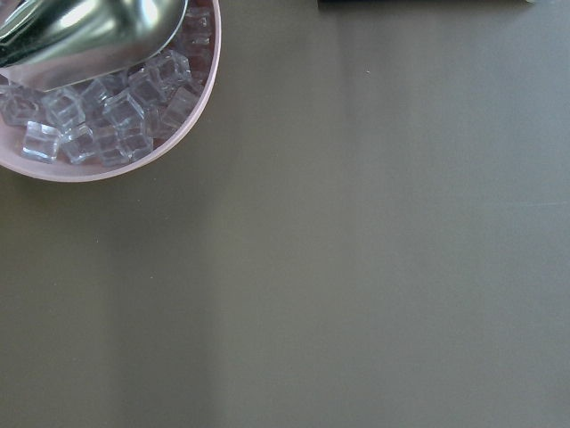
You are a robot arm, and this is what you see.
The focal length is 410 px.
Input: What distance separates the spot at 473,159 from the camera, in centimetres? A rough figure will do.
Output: Around 37 cm.
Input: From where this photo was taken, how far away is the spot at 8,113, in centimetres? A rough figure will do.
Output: Around 31 cm.
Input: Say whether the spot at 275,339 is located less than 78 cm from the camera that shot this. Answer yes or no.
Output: Yes.
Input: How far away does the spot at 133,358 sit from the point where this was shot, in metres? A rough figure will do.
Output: Around 0.37 m.
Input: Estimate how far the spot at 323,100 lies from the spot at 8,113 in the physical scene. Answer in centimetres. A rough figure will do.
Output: Around 25 cm.
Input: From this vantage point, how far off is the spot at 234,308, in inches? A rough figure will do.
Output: Around 14 in.
